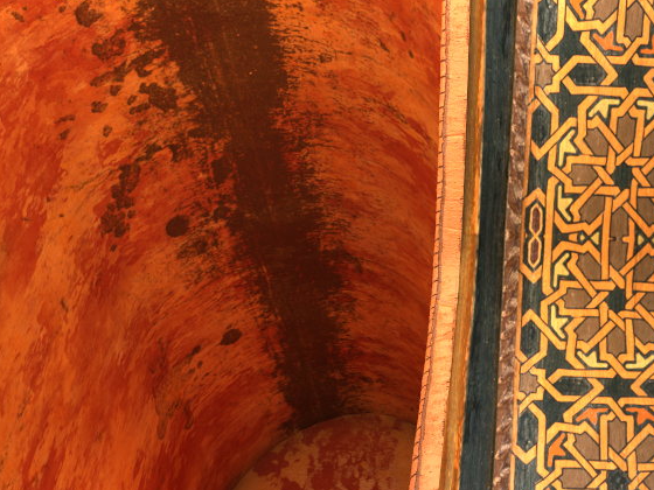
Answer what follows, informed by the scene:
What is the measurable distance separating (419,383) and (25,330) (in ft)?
10.9

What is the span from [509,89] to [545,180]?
342 millimetres

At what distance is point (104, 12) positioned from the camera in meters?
5.06

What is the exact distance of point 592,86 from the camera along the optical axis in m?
3.42

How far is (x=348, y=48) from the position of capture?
535 cm

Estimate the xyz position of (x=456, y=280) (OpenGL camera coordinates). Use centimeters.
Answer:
(45, -12, -353)

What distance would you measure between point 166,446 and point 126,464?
0.61m

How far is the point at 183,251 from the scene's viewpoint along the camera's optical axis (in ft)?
20.7

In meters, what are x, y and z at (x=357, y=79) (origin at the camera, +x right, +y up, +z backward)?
(0.16, 0.87, -5.49)

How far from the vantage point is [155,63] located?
539 centimetres

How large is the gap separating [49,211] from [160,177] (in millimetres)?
781

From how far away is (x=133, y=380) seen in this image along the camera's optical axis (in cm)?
625

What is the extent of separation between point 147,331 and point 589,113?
3630 millimetres

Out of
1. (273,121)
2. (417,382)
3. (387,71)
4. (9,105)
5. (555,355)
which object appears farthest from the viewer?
(417,382)

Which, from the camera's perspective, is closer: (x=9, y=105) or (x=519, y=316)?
(x=519, y=316)

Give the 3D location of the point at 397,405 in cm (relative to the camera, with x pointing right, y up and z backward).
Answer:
(58, -130, -810)

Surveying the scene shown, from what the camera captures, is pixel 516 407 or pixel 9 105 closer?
pixel 516 407

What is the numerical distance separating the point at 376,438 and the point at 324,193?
8.77 feet

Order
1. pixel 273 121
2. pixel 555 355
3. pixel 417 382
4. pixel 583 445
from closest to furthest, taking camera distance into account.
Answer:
pixel 583 445
pixel 555 355
pixel 273 121
pixel 417 382

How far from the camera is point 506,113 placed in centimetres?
350

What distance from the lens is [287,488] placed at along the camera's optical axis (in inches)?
316

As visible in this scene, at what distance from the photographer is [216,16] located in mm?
5330

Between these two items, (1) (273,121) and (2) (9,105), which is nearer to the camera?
(2) (9,105)
